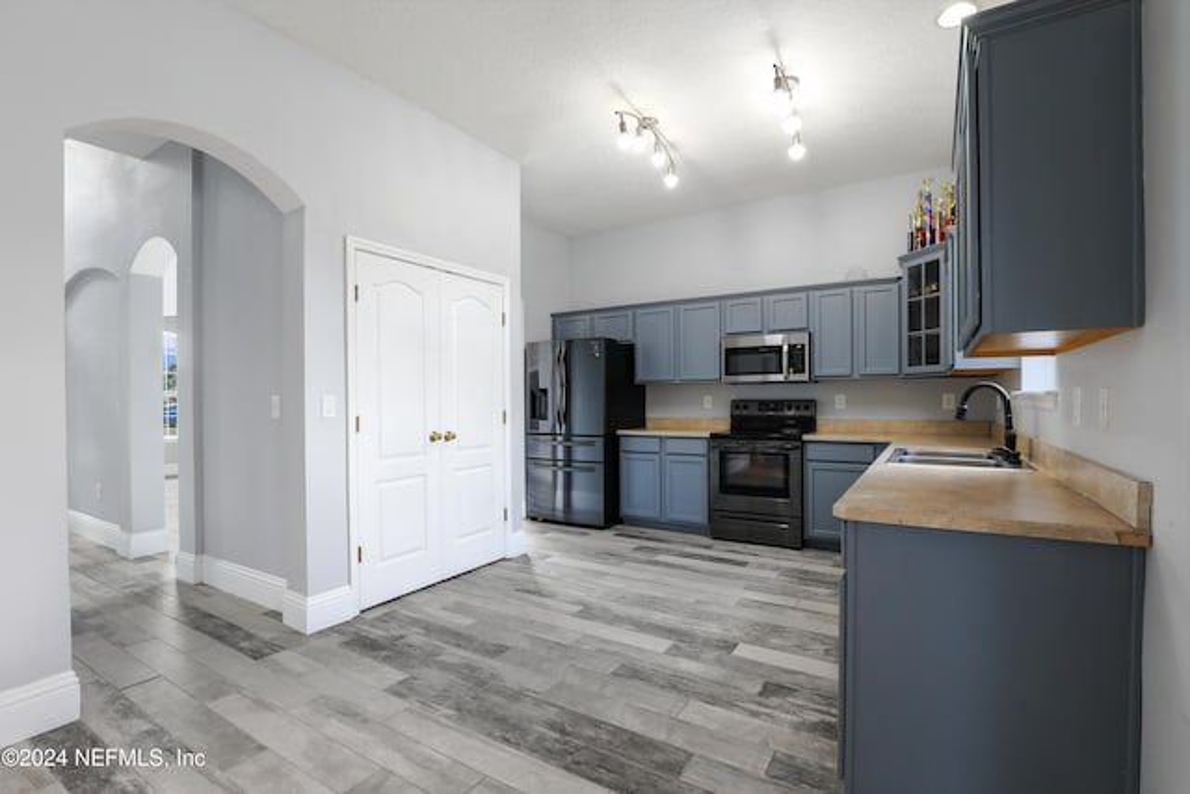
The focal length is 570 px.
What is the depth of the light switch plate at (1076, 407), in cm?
193.6
